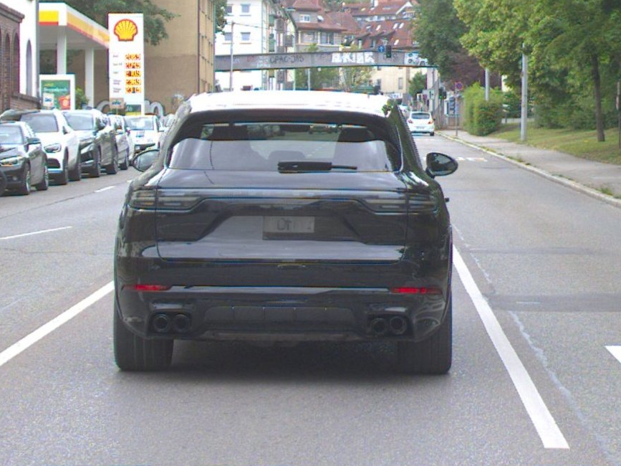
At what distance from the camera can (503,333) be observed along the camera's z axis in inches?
696

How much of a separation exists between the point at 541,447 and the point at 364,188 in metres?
2.23

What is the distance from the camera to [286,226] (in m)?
13.3

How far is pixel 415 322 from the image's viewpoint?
523 inches

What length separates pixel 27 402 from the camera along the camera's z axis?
13.2 m

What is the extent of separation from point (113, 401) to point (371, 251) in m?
1.61

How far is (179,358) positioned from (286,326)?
1.00m

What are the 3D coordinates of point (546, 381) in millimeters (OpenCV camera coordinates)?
(1400, 874, 14552)

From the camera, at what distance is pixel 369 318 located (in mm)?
13366

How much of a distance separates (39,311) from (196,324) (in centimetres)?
612

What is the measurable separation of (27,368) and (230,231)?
2.16m

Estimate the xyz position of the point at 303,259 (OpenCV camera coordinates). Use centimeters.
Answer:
(-4, 14, 1329)

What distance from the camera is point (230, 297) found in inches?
525

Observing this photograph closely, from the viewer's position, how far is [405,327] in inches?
528

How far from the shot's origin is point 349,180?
529 inches

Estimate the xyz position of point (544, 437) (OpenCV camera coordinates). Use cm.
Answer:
(114, 100, 1202)

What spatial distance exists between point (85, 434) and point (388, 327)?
208 cm

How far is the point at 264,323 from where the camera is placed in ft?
43.5
